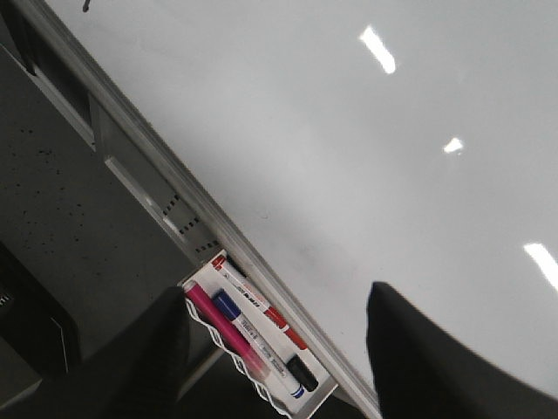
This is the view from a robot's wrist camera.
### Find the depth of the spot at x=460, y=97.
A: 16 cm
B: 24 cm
B

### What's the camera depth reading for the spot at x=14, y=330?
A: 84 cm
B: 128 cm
A

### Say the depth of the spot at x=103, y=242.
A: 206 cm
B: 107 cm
B

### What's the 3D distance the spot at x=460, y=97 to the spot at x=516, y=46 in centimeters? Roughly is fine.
4 cm

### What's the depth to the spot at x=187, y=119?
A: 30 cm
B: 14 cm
A

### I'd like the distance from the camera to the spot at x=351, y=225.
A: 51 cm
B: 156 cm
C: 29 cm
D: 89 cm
C

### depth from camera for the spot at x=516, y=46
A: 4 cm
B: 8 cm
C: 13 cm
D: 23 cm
D

